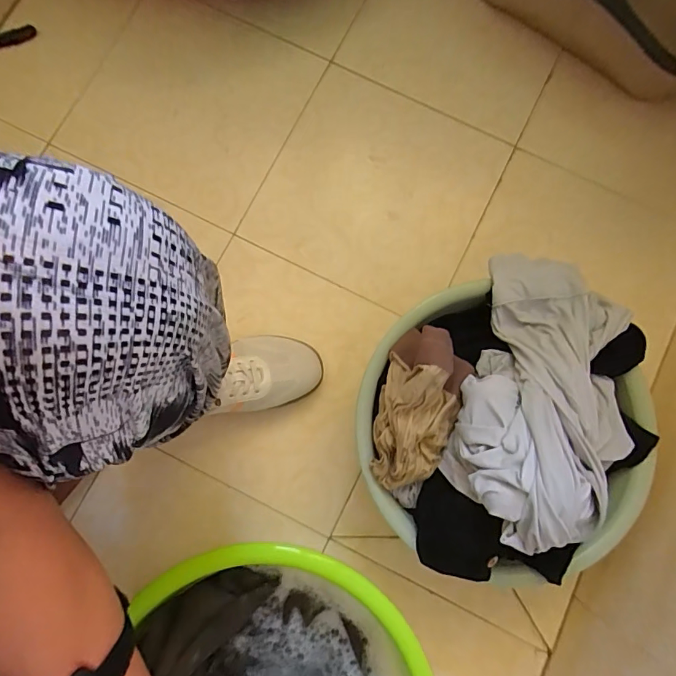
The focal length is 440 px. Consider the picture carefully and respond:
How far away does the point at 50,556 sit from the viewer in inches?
8.92

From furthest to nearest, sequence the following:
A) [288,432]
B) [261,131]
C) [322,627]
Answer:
[261,131] > [288,432] > [322,627]

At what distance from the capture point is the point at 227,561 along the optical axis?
436mm

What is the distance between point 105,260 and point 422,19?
2.374 ft

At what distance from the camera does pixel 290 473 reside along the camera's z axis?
0.565 metres

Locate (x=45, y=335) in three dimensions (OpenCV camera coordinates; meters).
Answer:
(-0.092, -0.001, 0.136)

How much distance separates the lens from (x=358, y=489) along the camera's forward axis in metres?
0.556

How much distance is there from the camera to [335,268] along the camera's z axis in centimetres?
60.8

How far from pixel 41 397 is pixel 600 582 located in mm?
610

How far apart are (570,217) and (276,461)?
0.519m

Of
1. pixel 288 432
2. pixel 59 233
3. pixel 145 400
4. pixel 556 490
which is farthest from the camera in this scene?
pixel 288 432

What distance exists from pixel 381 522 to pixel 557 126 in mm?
634

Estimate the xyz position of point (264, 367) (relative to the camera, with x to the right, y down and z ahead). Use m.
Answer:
(-0.089, 0.036, 0.530)

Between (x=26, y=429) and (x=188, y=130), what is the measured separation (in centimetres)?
62.6

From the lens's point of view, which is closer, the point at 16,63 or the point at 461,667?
the point at 461,667

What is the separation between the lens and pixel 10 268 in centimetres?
13.1

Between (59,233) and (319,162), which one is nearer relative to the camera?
(59,233)

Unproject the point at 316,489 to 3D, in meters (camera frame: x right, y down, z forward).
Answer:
(-0.027, 0.194, 0.558)

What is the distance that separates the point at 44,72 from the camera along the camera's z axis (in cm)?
70.9

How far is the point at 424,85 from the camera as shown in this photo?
0.648m

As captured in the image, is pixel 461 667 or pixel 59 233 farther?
pixel 461 667

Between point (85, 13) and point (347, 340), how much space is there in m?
0.647

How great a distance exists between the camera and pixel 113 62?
2.289ft
